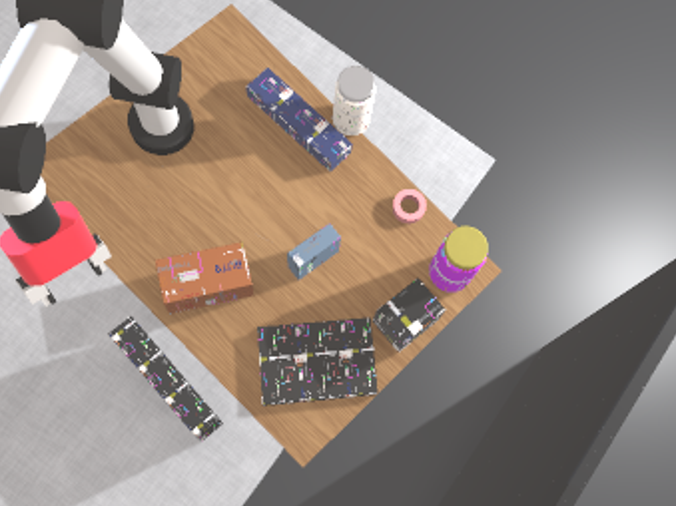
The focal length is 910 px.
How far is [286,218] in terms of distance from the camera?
146.8 centimetres

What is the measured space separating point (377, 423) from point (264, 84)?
3.182 ft

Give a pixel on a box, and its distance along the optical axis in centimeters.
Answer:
[300,120], 147.3 centimeters

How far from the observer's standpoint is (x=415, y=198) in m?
1.472

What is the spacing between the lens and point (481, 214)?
7.570 feet

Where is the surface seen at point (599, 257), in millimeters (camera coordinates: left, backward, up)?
(-678, -2290, -13)

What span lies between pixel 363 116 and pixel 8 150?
0.633m

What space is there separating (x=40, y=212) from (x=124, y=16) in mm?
625

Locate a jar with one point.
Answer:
[353,100]

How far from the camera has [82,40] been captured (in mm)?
957

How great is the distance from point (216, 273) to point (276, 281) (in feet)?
0.366

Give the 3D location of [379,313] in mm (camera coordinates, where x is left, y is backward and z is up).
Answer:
(-63, -1350, -91)

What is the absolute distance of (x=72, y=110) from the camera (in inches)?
59.04

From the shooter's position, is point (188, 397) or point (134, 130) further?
point (134, 130)

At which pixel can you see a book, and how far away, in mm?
(316, 361), 1388 mm

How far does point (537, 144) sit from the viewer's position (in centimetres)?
237.0

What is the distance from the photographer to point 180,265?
1364 millimetres

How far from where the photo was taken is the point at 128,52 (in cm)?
111.1
